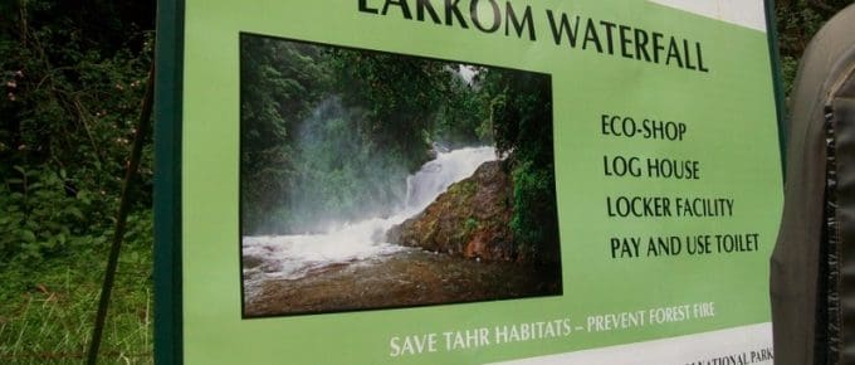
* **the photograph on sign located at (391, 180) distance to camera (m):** 1.9
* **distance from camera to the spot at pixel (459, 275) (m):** 2.0
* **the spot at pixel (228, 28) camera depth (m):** 1.8
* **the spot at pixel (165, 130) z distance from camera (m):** 1.7
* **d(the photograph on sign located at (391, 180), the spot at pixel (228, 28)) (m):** 0.4
